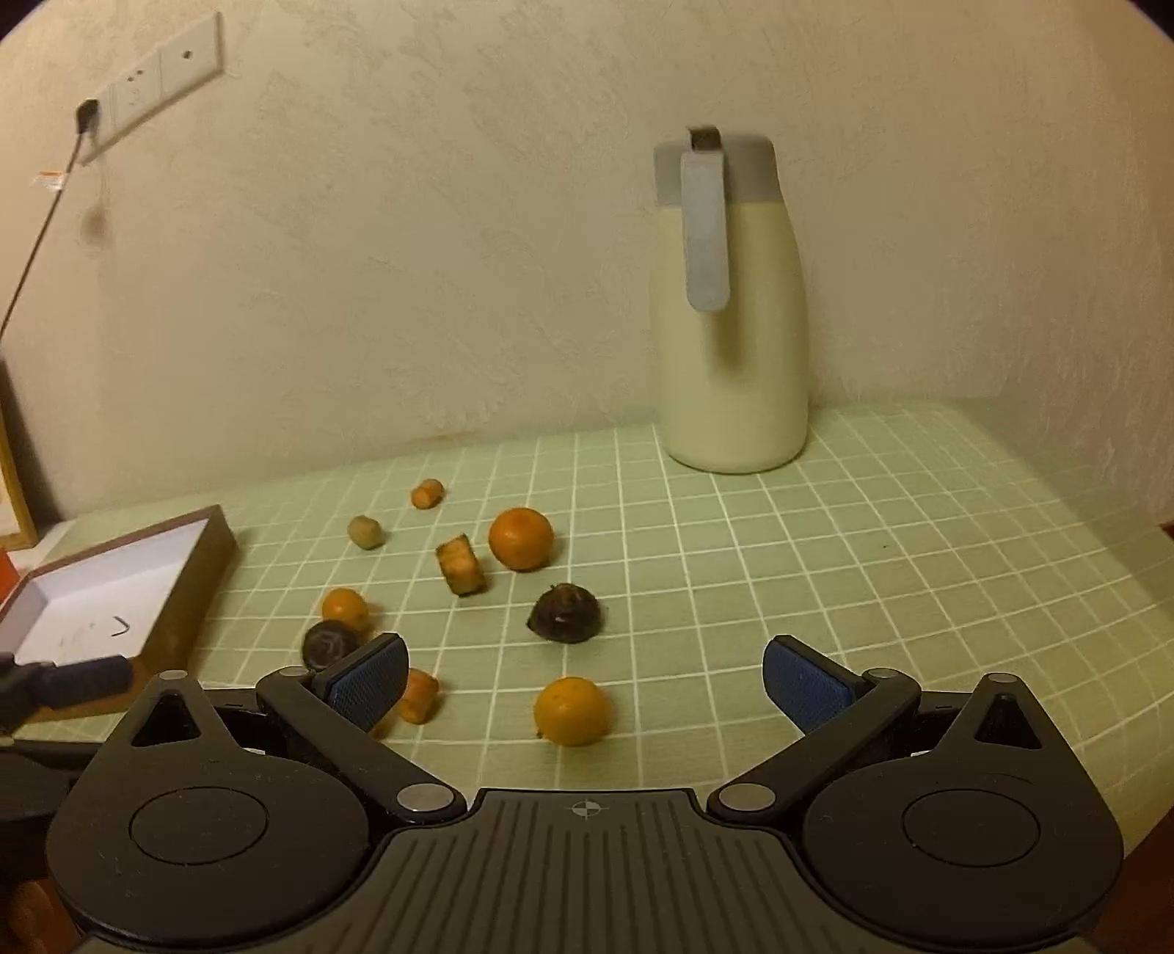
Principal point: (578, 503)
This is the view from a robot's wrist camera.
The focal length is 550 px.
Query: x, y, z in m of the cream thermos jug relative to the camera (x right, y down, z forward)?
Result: (0.088, -0.141, 0.314)
